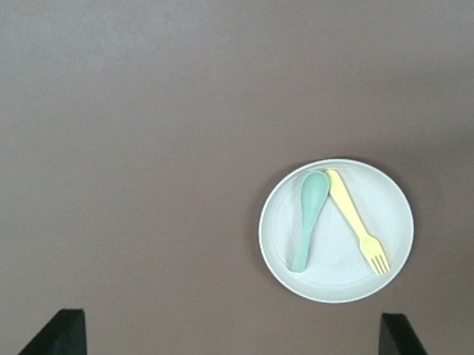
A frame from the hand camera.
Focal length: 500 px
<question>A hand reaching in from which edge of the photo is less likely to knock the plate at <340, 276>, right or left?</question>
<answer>left</answer>
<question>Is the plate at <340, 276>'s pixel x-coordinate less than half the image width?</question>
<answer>no</answer>
